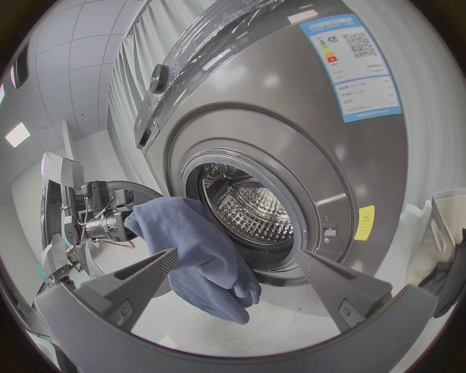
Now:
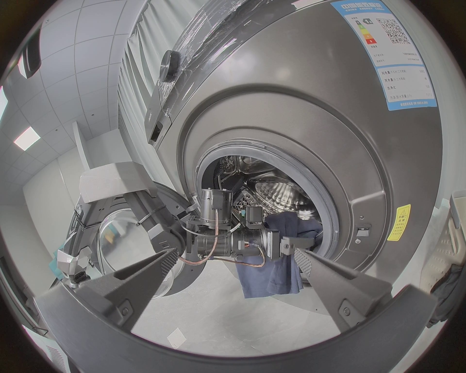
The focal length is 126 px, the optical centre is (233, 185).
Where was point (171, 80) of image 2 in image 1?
[160, 92]
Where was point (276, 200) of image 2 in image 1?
[260, 205]
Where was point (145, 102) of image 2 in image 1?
[137, 105]
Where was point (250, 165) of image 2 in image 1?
[234, 171]
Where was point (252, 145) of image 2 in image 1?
[227, 154]
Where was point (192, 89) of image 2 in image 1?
[178, 102]
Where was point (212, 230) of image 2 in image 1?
moved
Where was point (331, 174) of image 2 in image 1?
[295, 180]
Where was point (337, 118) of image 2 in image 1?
[297, 131]
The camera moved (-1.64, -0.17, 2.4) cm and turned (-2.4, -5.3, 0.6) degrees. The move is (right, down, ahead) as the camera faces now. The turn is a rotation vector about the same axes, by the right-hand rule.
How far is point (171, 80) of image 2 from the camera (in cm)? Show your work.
In image 1: (160, 92)
Lens distortion: too large to triangulate
Depth: about 16.3 cm
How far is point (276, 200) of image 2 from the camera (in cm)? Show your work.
In image 1: (260, 205)
Lens distortion: small
With the camera's turn undone = (260, 205) rotated by (2.4, 5.3, -0.6) degrees = (272, 200)
Shift in x = 272 - 276 = -4 px, too small to triangulate
Depth: about 54.4 cm
